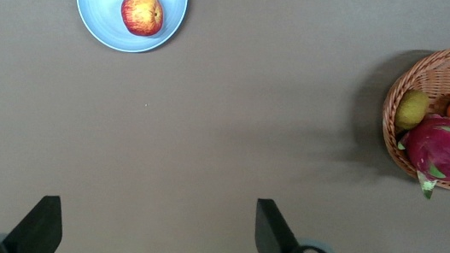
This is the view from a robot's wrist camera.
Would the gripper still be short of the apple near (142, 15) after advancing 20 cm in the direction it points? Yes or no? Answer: yes
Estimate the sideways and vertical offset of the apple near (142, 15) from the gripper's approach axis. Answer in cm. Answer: To line the gripper up with the apple near (142, 15) in its own frame, it should move 5.3 cm left and 15.4 cm up.
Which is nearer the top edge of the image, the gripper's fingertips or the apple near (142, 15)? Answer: The apple near (142, 15) is closer to the top edge than the gripper's fingertips.
